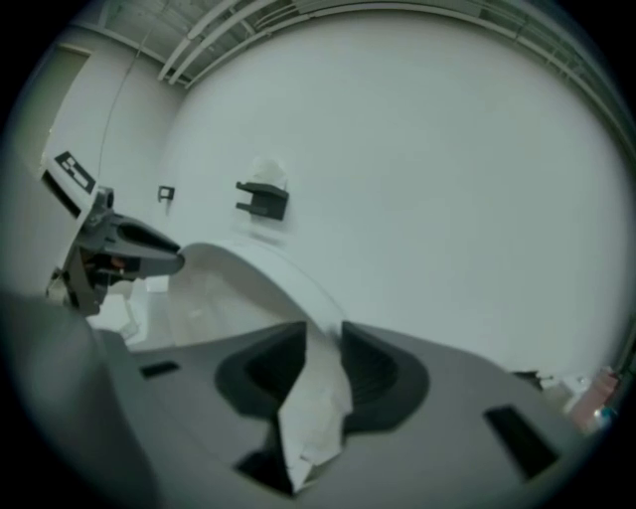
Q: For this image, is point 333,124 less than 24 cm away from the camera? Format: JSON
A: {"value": false}
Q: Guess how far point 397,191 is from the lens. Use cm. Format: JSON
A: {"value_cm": 36.9}
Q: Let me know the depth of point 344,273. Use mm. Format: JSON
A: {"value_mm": 432}
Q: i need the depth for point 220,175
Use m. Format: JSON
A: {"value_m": 0.615}
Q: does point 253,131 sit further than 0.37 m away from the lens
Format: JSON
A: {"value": true}
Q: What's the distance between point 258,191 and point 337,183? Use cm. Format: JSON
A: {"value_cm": 24.8}
